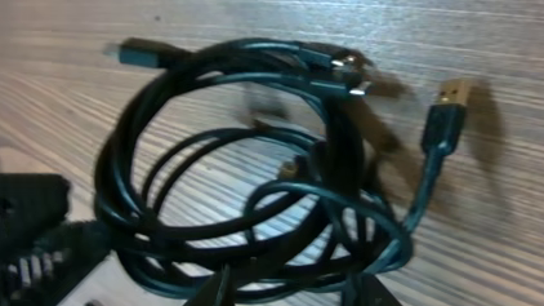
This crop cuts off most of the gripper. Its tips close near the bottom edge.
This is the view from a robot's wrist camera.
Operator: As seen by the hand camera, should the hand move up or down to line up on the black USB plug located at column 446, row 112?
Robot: up
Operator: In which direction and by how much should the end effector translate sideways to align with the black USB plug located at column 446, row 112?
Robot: right: 5.9 centimetres
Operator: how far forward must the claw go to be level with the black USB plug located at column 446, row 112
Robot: about 8.1 centimetres
